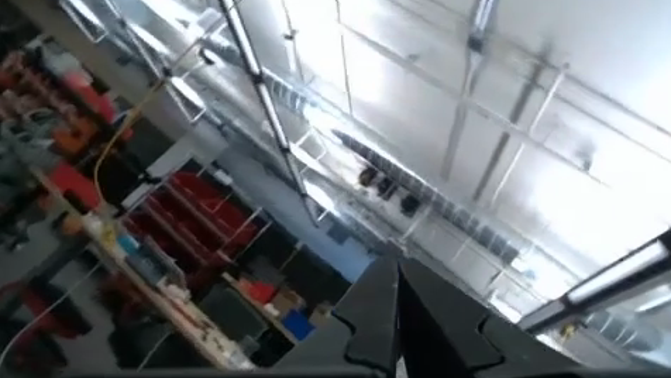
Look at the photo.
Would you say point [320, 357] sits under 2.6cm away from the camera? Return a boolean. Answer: False
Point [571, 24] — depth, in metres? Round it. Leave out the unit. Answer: 2.30
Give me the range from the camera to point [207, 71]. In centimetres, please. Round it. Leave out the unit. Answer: 491
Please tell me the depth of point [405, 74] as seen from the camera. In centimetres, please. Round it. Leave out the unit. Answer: 344
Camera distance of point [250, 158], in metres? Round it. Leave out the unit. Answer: 5.29
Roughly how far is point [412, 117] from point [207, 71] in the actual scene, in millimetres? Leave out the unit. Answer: 2374
